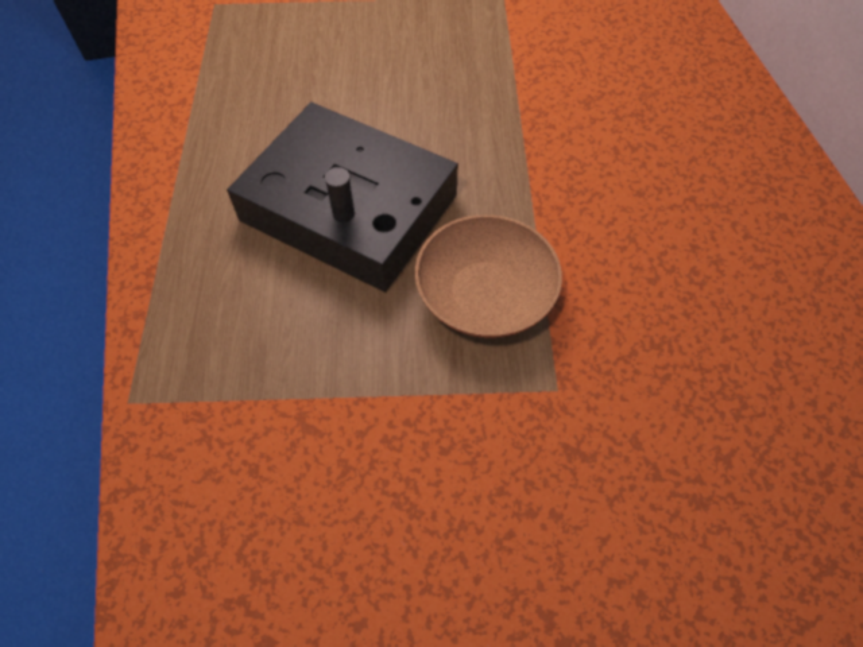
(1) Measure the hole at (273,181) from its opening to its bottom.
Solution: 0.003 m
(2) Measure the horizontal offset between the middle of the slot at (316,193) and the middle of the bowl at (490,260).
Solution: 0.185 m
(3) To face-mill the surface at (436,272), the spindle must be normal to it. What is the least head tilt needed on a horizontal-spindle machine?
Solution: 54 deg
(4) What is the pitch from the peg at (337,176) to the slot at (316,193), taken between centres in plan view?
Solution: 0.039 m
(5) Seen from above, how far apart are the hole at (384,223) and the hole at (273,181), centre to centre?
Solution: 0.124 m
